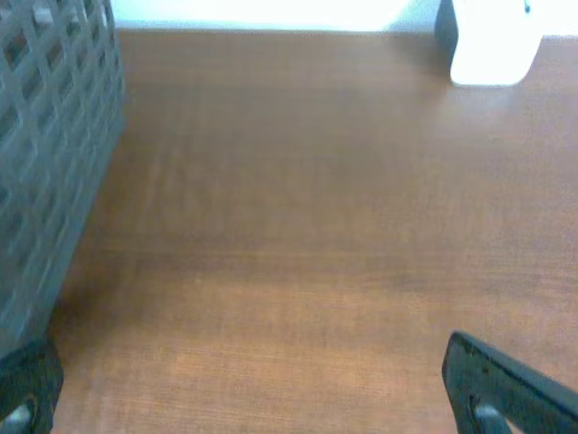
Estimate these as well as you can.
### Between point (127, 188) and point (49, 374), which is at greater depth?
Point (127, 188) lies farther out.

### What's the distance from my viewpoint to point (300, 269)? Answer in cm.
About 30.6 cm from the camera.

### If you stretched a string from point (300, 269) straight to point (5, 41), how long would it be? Answer in cm.
About 23.4 cm, straight-line.

### the depth at point (5, 41)? Answer in cm.
18.8 cm.

### Calculate the distance from point (49, 374) to point (84, 51). Answer in cm.
I get 27.8 cm.

